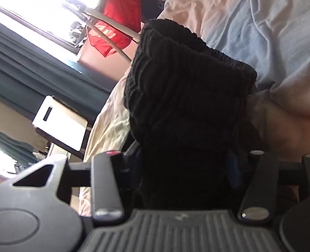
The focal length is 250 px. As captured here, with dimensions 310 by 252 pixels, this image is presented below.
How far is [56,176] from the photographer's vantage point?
8.0 cm

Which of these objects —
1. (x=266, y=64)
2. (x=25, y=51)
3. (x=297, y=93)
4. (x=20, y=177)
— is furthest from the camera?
(x=25, y=51)

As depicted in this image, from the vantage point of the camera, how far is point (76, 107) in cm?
216.5

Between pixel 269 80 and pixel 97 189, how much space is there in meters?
0.199

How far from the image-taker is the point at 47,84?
2034 millimetres

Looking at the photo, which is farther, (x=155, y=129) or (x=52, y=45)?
(x=52, y=45)

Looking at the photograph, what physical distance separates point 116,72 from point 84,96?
0.344m

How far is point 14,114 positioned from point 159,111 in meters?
2.629

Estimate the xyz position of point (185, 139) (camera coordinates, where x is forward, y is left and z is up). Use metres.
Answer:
(0.114, -0.014, -0.006)

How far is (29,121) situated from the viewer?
2.322 m

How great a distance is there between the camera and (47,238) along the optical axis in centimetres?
5.2

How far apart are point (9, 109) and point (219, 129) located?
2.661 m

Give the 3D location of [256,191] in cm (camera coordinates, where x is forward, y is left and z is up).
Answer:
(6.9, -2.9, -2.1)

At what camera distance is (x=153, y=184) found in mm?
125

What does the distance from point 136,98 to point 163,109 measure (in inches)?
0.54

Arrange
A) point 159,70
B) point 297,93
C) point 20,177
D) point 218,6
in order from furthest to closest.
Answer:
point 218,6, point 297,93, point 159,70, point 20,177

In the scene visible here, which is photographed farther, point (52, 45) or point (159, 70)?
point (52, 45)

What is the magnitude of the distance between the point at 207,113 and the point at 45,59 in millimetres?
2106

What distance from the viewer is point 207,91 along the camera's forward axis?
0.108 metres

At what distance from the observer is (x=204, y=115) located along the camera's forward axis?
0.364 ft

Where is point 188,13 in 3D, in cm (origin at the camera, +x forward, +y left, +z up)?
(49.3, -6.9, 23.6)

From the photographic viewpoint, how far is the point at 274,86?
0.686 ft

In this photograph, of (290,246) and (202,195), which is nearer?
(290,246)
